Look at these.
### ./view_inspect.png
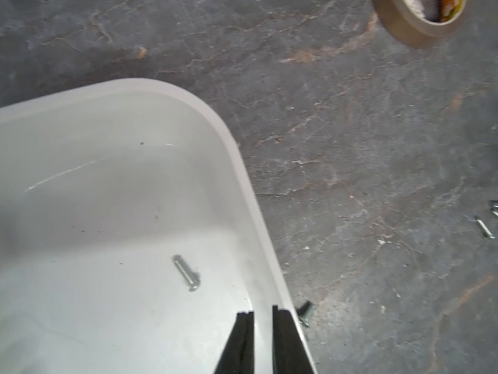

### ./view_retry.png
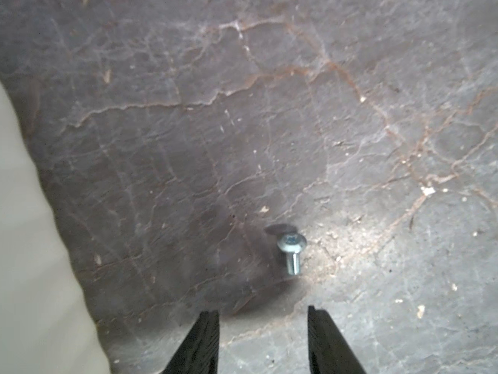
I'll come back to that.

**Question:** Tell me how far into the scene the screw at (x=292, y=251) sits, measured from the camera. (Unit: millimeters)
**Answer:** 108

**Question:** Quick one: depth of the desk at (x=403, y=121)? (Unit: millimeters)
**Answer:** 100

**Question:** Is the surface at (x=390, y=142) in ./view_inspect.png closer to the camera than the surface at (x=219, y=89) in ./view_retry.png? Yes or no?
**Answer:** no

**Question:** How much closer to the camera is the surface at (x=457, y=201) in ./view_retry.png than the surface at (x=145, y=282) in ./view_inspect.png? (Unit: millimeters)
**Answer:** 71

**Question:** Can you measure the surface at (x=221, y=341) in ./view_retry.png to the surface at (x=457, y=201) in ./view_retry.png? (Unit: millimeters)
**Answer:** 119

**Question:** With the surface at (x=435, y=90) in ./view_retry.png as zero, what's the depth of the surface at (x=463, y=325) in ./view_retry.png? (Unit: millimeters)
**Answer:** 21

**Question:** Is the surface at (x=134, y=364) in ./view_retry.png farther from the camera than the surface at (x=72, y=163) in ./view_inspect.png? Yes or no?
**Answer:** no

